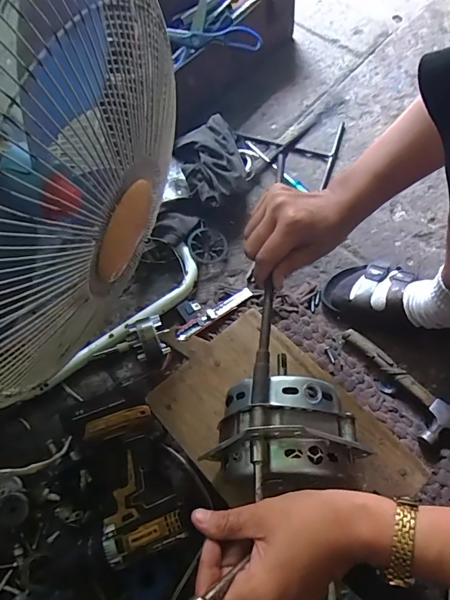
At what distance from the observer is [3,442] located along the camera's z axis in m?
0.60

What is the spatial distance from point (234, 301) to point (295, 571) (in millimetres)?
470

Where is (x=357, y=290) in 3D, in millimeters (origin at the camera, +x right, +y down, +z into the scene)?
(212, -14, 633)

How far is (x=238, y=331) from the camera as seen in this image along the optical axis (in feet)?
1.64

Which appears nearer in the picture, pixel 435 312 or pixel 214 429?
pixel 214 429

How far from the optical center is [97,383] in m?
0.64

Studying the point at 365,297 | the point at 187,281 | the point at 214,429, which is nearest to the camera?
the point at 214,429

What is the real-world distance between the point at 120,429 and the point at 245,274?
12.92 inches

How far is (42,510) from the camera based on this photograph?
56.8 centimetres

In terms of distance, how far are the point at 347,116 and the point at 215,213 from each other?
1.151ft

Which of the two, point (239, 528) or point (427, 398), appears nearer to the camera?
point (239, 528)

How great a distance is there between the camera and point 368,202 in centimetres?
39.5

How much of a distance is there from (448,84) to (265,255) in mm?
185

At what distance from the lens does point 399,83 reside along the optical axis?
0.84 metres

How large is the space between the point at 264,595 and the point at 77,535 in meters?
0.41

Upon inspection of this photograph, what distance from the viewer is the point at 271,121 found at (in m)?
0.82

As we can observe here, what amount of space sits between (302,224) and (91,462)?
441mm

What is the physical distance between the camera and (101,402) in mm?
560

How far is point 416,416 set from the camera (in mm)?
573

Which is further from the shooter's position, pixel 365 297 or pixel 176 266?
pixel 176 266

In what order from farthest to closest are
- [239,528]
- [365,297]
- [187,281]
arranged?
[187,281], [365,297], [239,528]

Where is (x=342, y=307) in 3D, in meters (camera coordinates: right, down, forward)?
(0.187, 0.012, 0.629)

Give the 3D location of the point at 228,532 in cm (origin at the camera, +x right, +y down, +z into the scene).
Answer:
(0.3, 16.4, 27.8)
